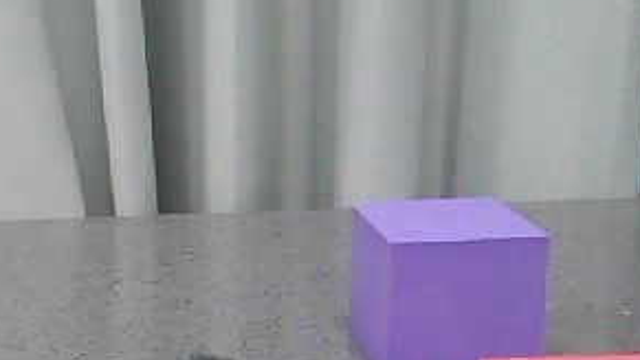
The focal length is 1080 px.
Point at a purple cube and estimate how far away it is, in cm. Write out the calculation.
Location: (447, 268)
Opposite edges: (352, 294), (546, 294)
Span in pixels = 546 − 352 = 194 px
True span ≈ 7.8 cm
Distance from the camera = focal length × true span ÷ span in pixels = 1080 × 7.8 ÷ 194 = 43.4 cm
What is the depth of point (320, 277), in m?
0.55
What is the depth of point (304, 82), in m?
0.69
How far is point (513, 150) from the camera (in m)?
0.70
